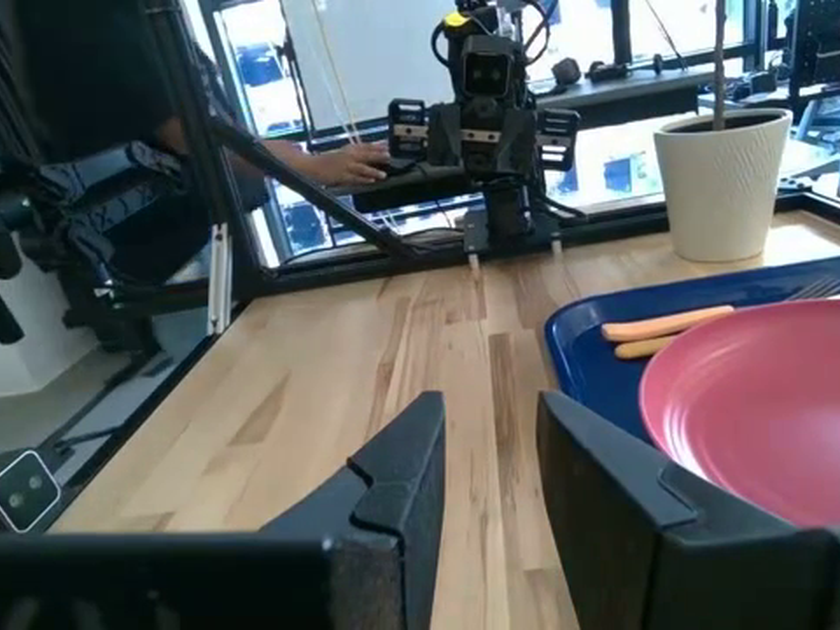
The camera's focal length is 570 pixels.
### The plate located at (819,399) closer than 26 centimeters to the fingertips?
No

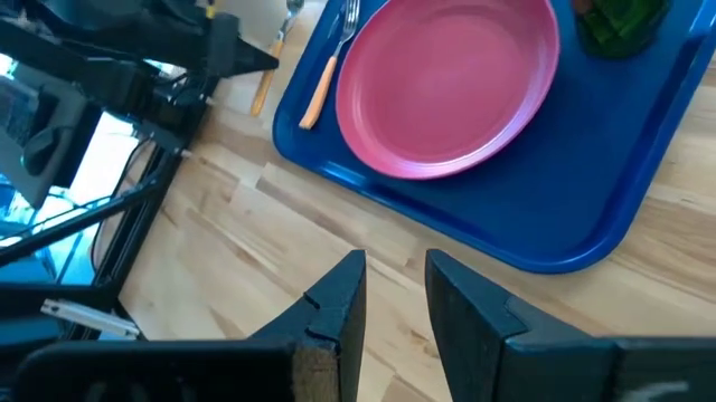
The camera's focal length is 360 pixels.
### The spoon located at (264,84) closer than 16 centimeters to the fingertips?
No

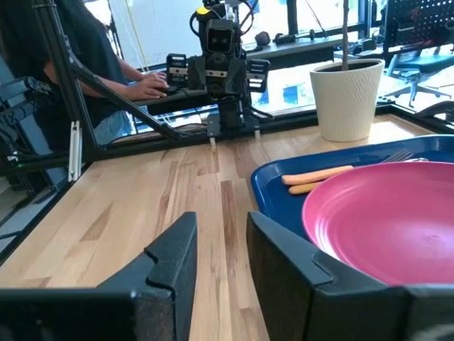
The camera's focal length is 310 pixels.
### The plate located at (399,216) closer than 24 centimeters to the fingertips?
No

